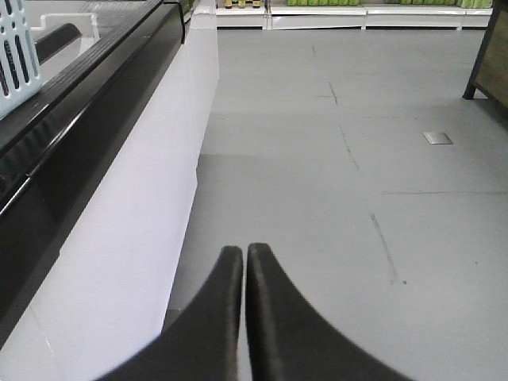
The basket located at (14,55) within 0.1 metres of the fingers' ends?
no
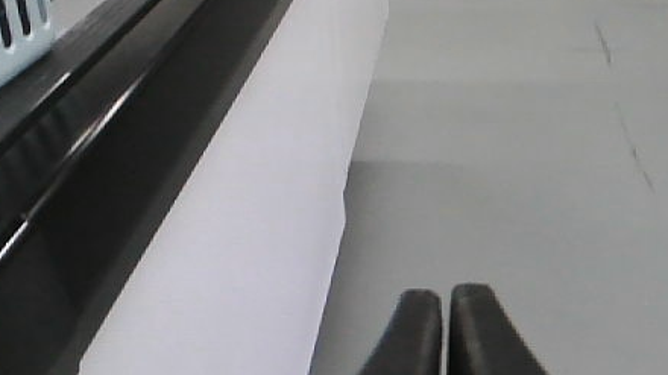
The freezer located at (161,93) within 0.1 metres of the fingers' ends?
no
